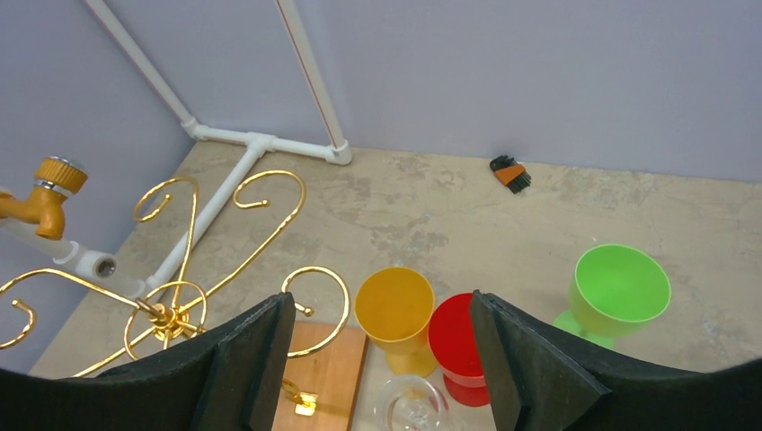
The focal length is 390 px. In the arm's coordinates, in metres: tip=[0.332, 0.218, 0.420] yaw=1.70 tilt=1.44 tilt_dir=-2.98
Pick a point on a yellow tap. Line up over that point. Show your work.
Yellow tap: pixel (62, 174)
Spot straight below the gripper: (435, 406)
Error right in the picture ~ -0.343 m
Error up in the picture ~ 0.194 m
Picture right, in the arm's axes = (cos(yaw), sin(yaw)) = (cos(1.70), sin(1.70)) = (-0.129, 0.992)
Picture up, in the arm's axes = (-sin(yaw), cos(yaw)) = (-0.992, -0.129)
Move = error right * picture right + error up * picture up = -0.343 * (-0.129, 0.992) + 0.194 * (-0.992, -0.129) = (-0.148, -0.365) m
Target = tip + move = (0.332, 0.218) + (-0.148, -0.365) = (0.184, -0.147) m
Length of the move = sqrt((-0.148)**2 + (-0.365)**2) = 0.394 m
Lined up before the move (within 0.02 m)? 0.394 >= 0.02, so no
